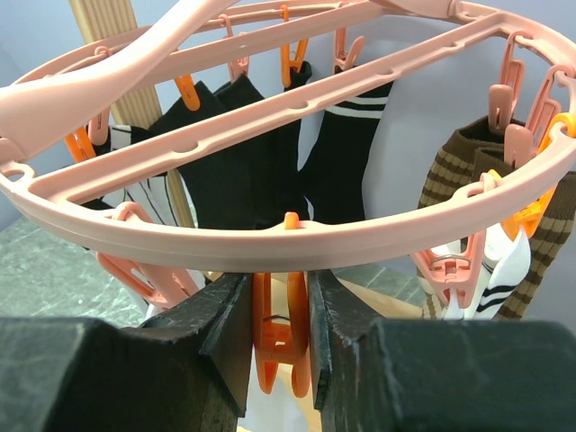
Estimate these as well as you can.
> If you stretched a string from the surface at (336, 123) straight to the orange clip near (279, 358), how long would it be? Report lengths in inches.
My estimate is 13.9 in.
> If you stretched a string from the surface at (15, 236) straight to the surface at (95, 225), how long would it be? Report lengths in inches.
My estimate is 32.9 in.
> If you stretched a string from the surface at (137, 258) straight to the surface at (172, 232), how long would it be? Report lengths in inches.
My estimate is 0.8 in.
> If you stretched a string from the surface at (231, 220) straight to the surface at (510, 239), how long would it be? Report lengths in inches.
My estimate is 11.6 in.
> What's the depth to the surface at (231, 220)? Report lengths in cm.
The camera is 41.4 cm from the surface at (231, 220).
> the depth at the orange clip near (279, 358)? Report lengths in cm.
12.8 cm from the camera.
